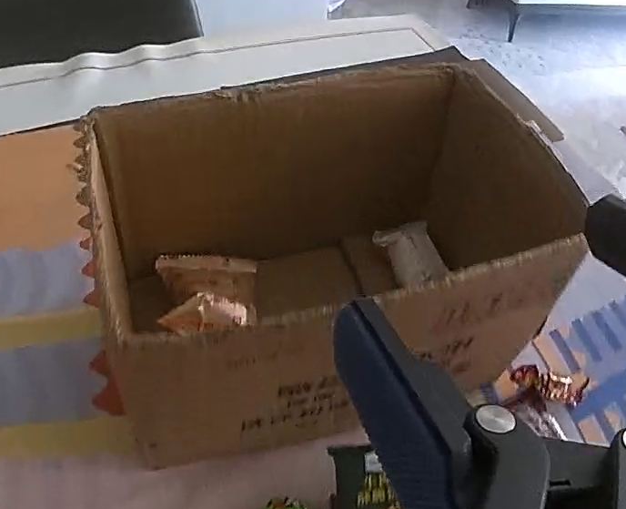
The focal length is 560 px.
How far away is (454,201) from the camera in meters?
0.376

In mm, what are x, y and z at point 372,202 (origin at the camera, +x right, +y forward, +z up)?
(42, 390, 35)

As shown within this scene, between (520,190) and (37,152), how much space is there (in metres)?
0.411

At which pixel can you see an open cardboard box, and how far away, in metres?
(244, 391), 0.234 metres

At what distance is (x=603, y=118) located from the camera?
1.923m

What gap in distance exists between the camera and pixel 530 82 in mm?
2037

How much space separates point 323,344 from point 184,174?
0.486 feet

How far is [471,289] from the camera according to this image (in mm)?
229

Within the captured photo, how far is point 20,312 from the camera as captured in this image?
35.1 cm

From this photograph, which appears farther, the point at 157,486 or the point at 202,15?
the point at 202,15

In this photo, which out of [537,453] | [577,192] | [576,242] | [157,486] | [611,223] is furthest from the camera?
[157,486]

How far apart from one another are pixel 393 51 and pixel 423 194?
31.0 cm

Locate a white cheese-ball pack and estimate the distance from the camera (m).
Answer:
(413,253), 0.376 m

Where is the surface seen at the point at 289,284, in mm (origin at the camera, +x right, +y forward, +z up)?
(-16, 387, -21)

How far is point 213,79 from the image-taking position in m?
0.571

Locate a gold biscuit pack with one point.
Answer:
(208,299)

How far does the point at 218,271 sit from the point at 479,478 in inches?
11.55

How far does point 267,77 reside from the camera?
57.9cm

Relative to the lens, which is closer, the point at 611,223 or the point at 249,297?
the point at 611,223

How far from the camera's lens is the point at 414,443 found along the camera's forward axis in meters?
0.090
